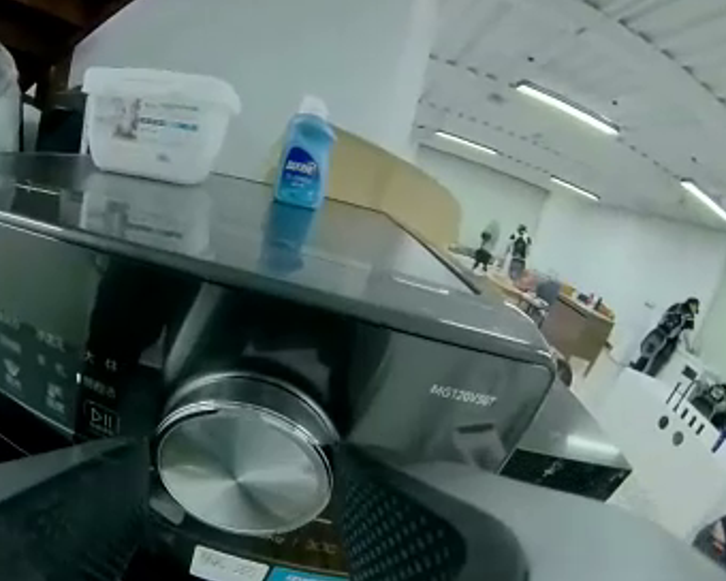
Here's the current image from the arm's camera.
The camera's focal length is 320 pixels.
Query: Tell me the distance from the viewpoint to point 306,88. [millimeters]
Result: about 1351 millimeters
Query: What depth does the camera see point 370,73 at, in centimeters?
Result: about 140.4 centimeters
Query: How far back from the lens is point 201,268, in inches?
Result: about 3.6 inches
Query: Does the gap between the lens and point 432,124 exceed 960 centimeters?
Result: no
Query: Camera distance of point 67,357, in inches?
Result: about 3.5 inches
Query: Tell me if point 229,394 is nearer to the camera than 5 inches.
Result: yes
